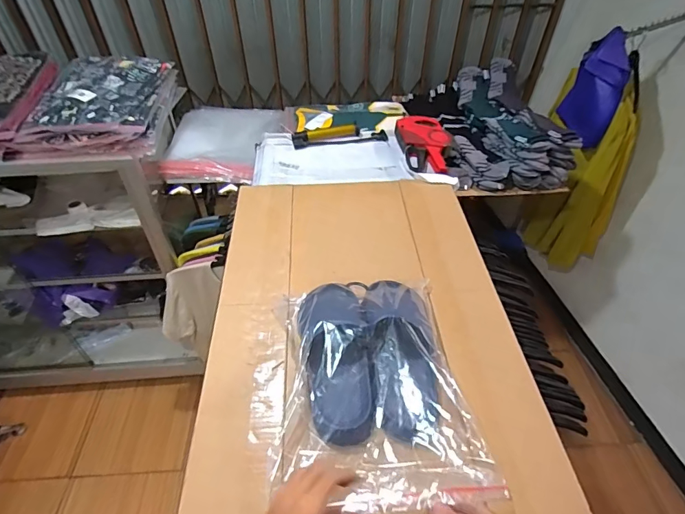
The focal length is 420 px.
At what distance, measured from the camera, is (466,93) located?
1.41m

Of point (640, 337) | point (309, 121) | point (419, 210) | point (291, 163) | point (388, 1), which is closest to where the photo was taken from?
point (419, 210)

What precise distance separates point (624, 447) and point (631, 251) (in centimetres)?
71.9

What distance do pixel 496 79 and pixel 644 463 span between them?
1.44m

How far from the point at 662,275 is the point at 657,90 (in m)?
0.66

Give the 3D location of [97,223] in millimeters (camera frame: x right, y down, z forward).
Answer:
(-672, -91, 1146)

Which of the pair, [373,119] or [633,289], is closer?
[373,119]

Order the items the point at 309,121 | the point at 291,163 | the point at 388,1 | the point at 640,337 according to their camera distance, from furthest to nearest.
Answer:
1. the point at 388,1
2. the point at 640,337
3. the point at 309,121
4. the point at 291,163

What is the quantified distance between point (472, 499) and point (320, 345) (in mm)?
268

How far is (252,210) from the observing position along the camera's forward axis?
909 mm

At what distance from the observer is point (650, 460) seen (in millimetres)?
1462

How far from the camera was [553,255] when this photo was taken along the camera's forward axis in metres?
1.70

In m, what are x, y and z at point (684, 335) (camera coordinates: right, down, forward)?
(1.167, 0.269, 1.427)

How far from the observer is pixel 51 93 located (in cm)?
104.8

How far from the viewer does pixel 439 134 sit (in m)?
1.10

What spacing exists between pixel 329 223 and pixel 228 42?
1565mm

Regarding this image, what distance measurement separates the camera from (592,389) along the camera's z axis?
1.62 m

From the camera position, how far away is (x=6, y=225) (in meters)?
1.18

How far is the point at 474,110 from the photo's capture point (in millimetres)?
1372

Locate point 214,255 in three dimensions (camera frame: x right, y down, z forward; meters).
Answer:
(-0.367, -0.003, 1.199)

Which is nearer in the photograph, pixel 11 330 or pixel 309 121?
pixel 309 121

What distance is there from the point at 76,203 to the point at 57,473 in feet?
3.23

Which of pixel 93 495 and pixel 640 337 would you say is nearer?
pixel 93 495
